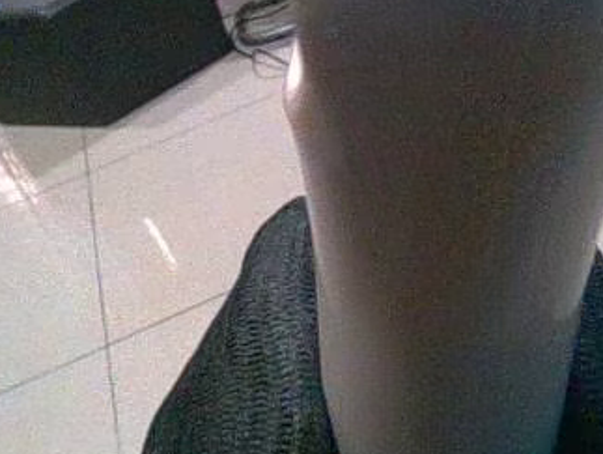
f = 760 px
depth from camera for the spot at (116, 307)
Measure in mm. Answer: 1284 mm
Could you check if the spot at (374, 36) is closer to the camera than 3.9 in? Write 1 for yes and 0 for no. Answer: 1
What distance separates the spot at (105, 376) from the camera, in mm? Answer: 1186 mm
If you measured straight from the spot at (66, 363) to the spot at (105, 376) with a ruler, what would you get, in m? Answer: 0.088 m
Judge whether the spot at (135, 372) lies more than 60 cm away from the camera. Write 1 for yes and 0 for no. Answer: 1
